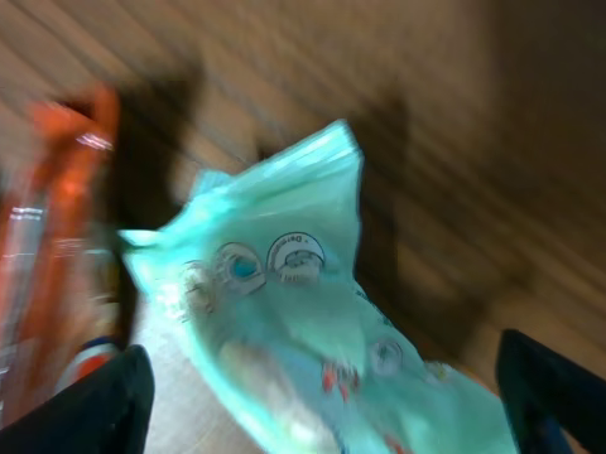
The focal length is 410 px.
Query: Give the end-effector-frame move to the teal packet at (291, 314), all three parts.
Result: Left: 6 millimetres, then up: 0 millimetres, then forward: 22 millimetres.
